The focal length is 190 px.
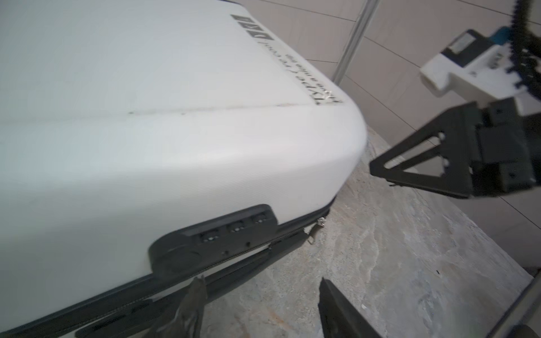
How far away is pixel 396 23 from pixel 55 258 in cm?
83.8

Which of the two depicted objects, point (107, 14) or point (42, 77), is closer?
point (42, 77)

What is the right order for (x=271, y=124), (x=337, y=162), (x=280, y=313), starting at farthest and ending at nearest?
(x=280, y=313) → (x=337, y=162) → (x=271, y=124)

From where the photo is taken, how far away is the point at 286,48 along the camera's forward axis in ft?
0.67

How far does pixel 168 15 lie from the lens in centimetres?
18.4

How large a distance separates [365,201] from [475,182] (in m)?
0.25

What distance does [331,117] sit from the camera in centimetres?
14.1

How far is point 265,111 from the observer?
12.1 cm

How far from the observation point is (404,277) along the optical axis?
12.14 inches

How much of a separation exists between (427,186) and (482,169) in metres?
0.04

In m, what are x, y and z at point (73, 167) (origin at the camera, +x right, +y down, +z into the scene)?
(-0.074, -0.005, 0.074)

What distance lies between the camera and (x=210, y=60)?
0.15 metres

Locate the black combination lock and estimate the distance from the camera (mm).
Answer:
(219, 234), 114 mm

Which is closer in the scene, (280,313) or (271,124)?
(271,124)

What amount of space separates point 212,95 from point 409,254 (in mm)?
409

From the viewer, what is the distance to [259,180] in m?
0.11

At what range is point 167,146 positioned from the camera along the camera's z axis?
0.09 m

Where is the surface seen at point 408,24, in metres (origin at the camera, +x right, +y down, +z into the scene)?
(0.423, -0.415, 0.544)
